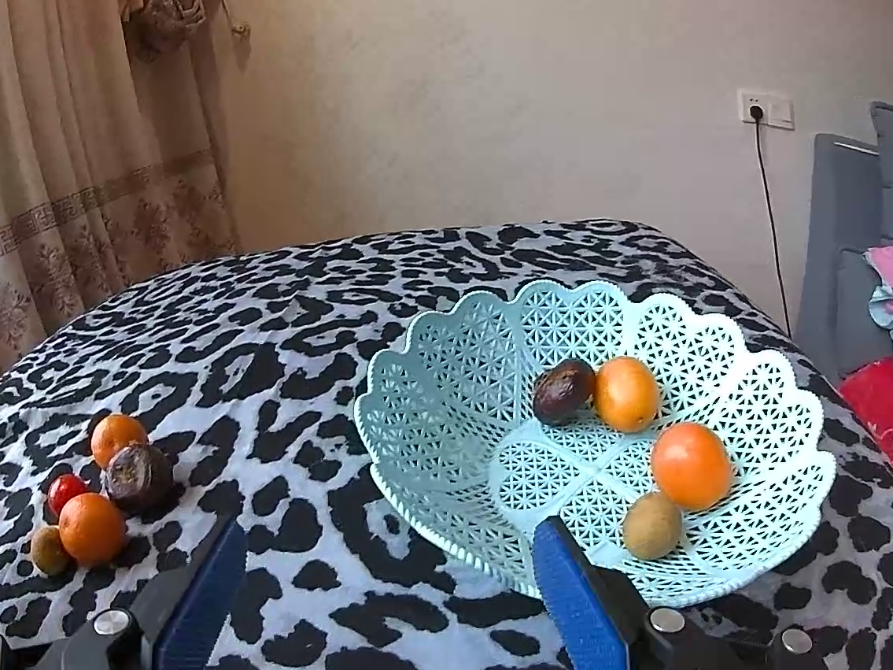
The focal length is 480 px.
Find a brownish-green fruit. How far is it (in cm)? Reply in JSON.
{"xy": [652, 524], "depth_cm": 16.7}
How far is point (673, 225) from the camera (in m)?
1.04
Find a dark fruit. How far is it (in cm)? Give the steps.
Position in the image: (564, 390)
Edges: (535, 417), (588, 364)
Size in pixels = sqrt((588 - 535)^2 + (417 - 364)^2) = 75 px
Real size: about 3.9 cm
Distance = focal length * real size / size in pixels = 480 * 3.9 / 75 = 25.0 cm
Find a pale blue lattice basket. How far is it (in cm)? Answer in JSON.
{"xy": [438, 389], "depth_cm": 25.5}
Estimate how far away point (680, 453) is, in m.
0.19
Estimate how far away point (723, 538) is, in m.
0.16
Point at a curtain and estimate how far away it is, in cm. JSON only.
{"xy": [76, 161], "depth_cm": 75.6}
